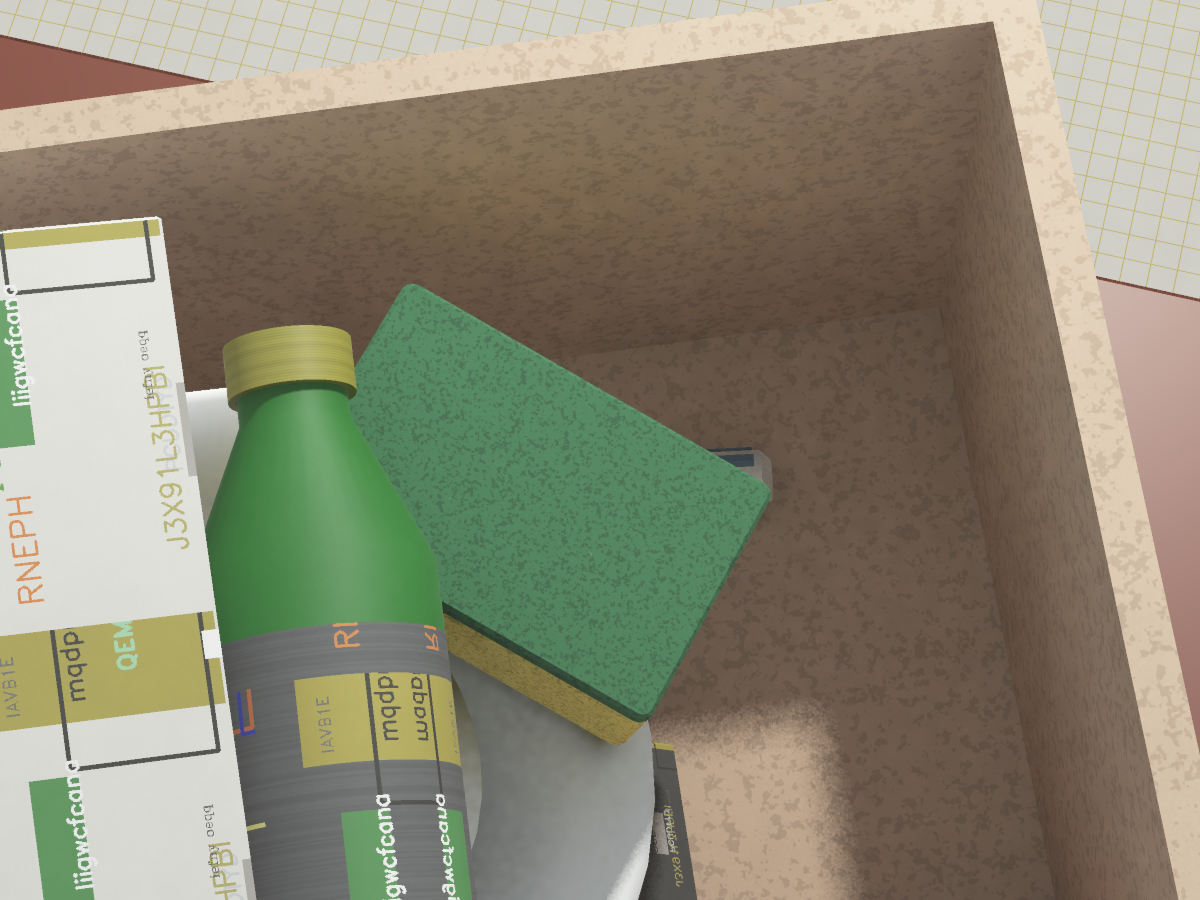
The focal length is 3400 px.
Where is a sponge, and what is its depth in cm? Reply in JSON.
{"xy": [550, 513], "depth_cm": 81.3}
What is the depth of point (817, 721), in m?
0.93
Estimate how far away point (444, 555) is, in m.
0.81
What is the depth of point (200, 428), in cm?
83.8
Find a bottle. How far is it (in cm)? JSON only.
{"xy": [331, 642], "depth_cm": 74.6}
